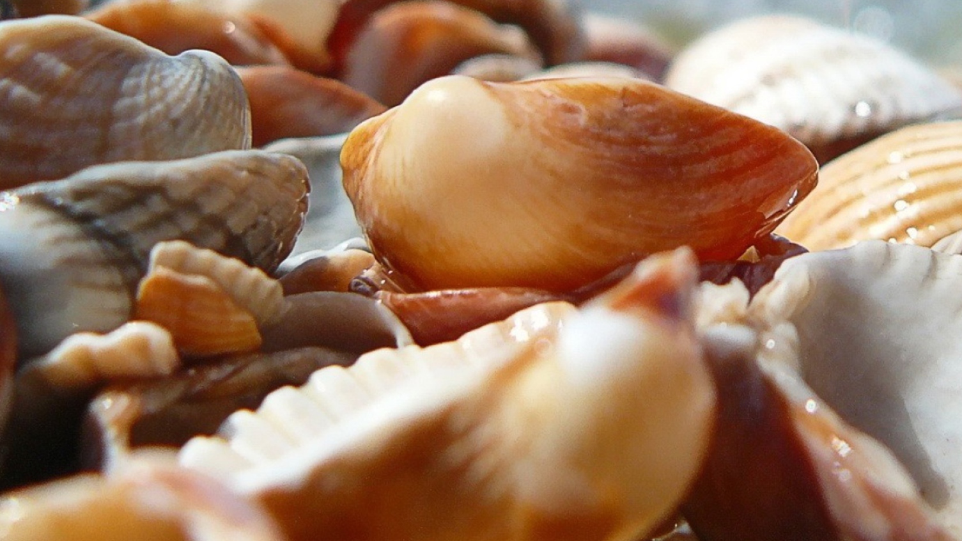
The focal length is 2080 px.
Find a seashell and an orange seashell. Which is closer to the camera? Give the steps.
Seashell: at (486, 446), depth ≈ 9.3 cm
Orange seashell: at (560, 179), depth ≈ 11.9 cm
Comparison: 9.3 < 11.9
Closer: seashell
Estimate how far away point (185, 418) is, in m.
0.109
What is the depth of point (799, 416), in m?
0.099
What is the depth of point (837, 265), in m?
0.112
